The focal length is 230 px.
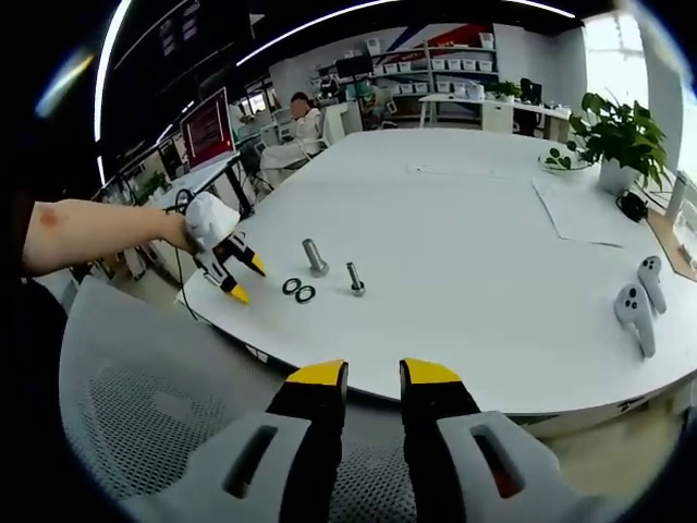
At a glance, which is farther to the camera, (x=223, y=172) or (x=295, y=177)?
(x=295, y=177)

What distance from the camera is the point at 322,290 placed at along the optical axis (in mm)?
367

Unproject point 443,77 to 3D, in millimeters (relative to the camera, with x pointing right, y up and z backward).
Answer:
(1706, 3948, -3573)

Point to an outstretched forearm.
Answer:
(93, 231)

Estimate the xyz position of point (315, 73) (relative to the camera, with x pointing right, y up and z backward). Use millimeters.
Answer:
(-1146, 4385, -3968)

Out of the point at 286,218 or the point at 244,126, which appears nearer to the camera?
the point at 286,218

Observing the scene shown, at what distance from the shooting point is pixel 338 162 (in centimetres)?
81.2

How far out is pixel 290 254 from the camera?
45.5cm

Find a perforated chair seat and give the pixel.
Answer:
(131, 421)

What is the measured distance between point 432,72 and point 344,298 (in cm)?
546.2

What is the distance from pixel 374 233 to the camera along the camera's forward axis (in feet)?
1.464

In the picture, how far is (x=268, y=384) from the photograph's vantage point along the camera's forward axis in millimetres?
261

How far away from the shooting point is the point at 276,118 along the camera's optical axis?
11.504ft

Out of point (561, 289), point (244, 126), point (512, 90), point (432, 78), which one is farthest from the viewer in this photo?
point (432, 78)

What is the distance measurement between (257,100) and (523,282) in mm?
6680

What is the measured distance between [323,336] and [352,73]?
4.260 metres

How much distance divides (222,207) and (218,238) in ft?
0.147

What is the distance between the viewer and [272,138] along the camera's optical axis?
3.307m

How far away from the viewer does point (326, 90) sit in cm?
386.7
